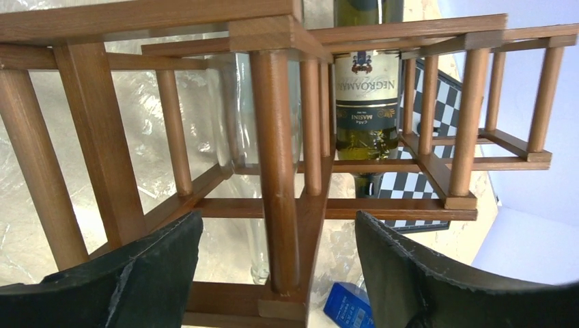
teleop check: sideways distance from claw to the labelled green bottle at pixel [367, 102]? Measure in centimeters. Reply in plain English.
The left/right displacement of the labelled green bottle at pixel [367, 102] relative to the tool tip is 8.8 centimeters to the right.
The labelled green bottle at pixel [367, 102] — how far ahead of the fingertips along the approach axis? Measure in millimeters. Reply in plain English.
To be level with the labelled green bottle at pixel [367, 102], the gripper must still advance 181 millimeters.
